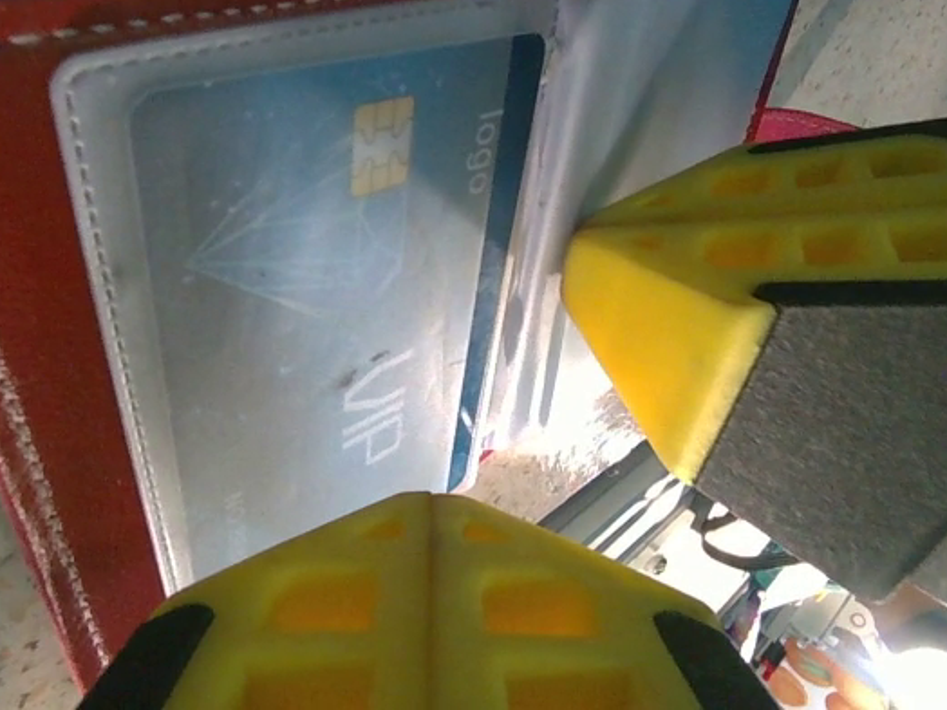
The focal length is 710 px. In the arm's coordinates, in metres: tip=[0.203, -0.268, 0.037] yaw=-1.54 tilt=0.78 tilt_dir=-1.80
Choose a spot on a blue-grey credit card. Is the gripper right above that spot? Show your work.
Blue-grey credit card: at (331, 313)
Where the gripper would land: (344, 452)
Gap right in the image ≈ 0.001 m
Gap up in the image ≈ 0.027 m
Image right, in the arm's axes = (cos(yaw), sin(yaw)) = (cos(-1.54), sin(-1.54)) = (0.031, -1.000)
Image up, in the arm's axes = (-sin(yaw), cos(yaw)) = (1.000, 0.031)
Move = gap right × image right + gap up × image up = 0.001 × (0.031, -1.000) + 0.027 × (1.000, 0.031) = (0.027, 0.000) m
Target = tip + move = (0.203, -0.268) + (0.027, 0.000) = (0.230, -0.268) m
Distance to move = √(0.027² + 0.000²) = 0.027 m
Lined up (within 0.02 m)? 0.027 ≥ 0.02, so no
